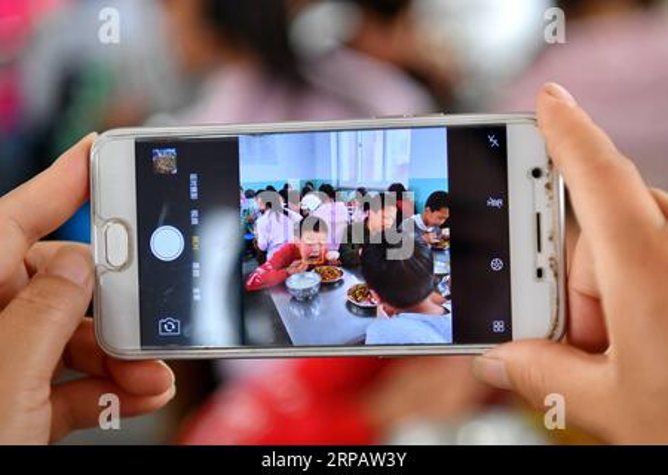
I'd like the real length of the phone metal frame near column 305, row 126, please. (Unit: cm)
15.0cm
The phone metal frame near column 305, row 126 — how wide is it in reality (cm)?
7.4cm
